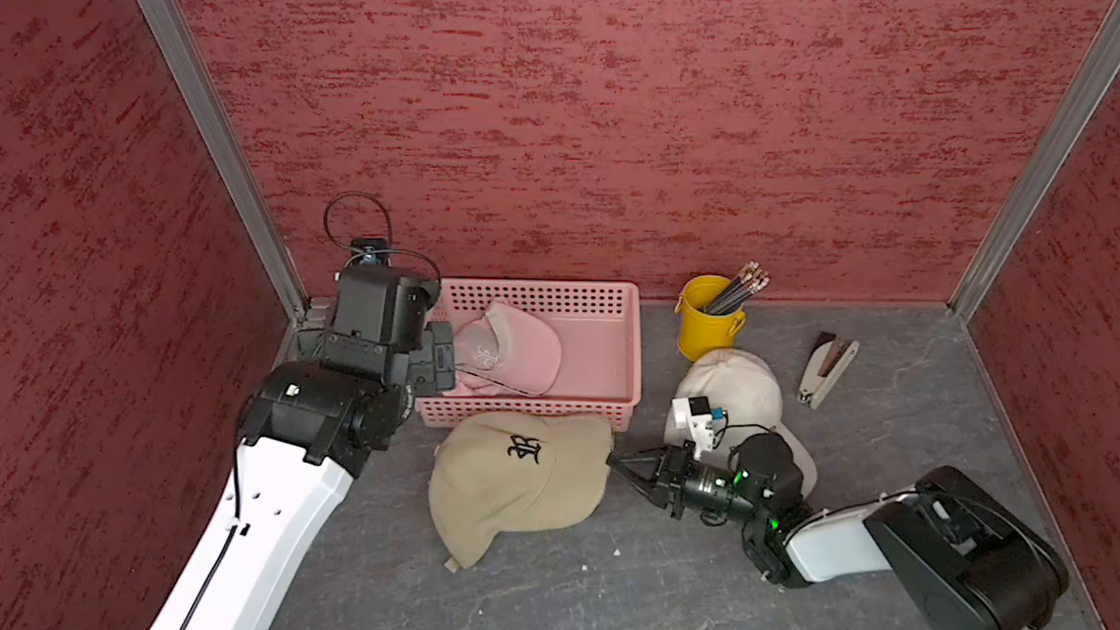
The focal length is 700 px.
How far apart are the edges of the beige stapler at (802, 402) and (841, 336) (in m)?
0.142
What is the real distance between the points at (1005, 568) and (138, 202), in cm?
98.7
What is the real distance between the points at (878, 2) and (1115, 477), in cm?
68.4
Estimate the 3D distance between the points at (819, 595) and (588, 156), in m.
0.697
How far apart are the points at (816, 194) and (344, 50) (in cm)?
71.7
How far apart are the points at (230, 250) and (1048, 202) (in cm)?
124.2
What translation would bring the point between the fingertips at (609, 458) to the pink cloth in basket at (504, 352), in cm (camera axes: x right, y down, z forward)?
-16.7, -13.7, 27.1
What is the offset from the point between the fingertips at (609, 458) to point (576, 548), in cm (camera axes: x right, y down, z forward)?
-4.3, 13.2, 7.7
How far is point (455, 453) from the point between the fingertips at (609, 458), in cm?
19.5
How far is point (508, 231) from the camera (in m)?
1.157
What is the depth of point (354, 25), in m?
0.891
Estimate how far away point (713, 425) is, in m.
0.868
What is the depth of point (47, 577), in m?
0.711
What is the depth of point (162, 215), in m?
0.892
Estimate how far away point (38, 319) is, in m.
0.696
